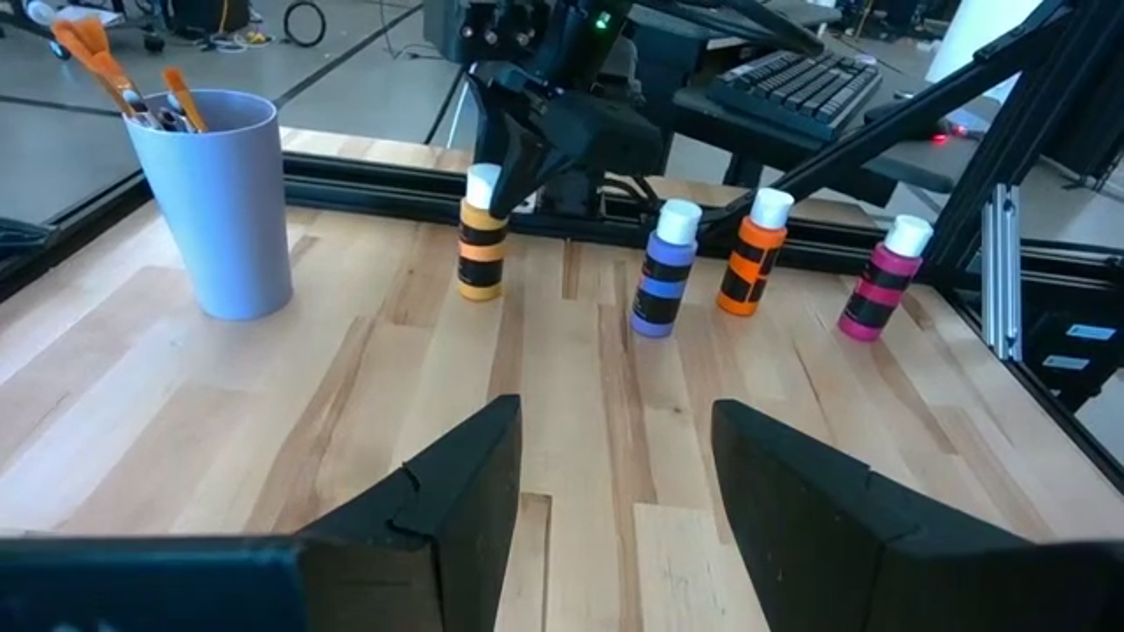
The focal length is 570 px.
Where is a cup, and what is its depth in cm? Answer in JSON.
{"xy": [216, 201], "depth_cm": 32.2}
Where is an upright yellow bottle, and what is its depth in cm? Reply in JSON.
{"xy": [480, 236], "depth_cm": 39.8}
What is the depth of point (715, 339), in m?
0.430
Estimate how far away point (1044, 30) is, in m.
0.419
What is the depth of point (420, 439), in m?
0.318
